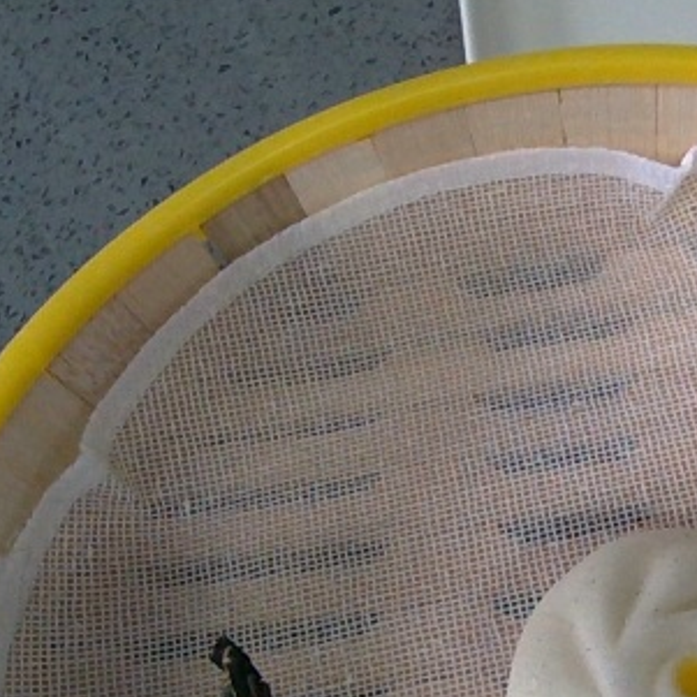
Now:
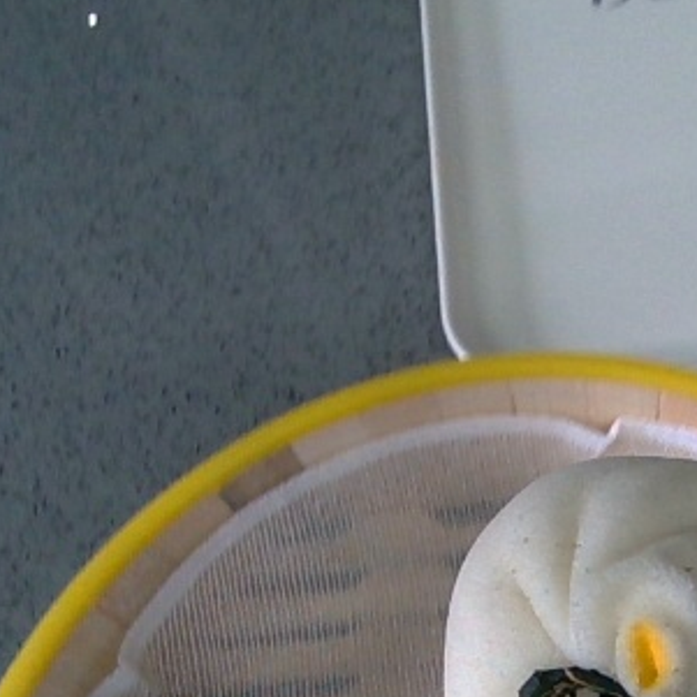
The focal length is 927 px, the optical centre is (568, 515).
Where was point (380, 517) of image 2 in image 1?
[400, 285]
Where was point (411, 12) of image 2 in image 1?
out of view
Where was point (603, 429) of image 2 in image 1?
[673, 162]
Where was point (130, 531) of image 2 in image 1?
[86, 280]
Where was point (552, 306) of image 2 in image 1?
hidden
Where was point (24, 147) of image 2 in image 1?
out of view
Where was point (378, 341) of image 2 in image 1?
hidden
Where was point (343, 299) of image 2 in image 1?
[349, 70]
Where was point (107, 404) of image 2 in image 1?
[77, 198]
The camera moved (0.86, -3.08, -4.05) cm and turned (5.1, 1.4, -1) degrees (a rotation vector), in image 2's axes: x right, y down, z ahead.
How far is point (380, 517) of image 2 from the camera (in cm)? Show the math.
Same point in image 1: (400, 285)
Lens distortion: small
With the camera's turn undone = (400, 285) rotated by (-5.1, -1.4, 1) degrees = (383, 367)
Shift in y = 367 - 517 = -150 px
Pixels from centre = 367 - 515 = -148 px
Depth = (focal length × move down - pixels from centre × move ahead) / shift = (927 × (-3.08) - (-148) × (-4.05)) / (-150) = (-2855.16 - 599.4) / (-150) = -3454.56 / (-150) = 23.0 cm
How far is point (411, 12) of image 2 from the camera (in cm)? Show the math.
Same point in image 1: out of view, so can't triangulate
Estimated depth ≈ 37.9 cm
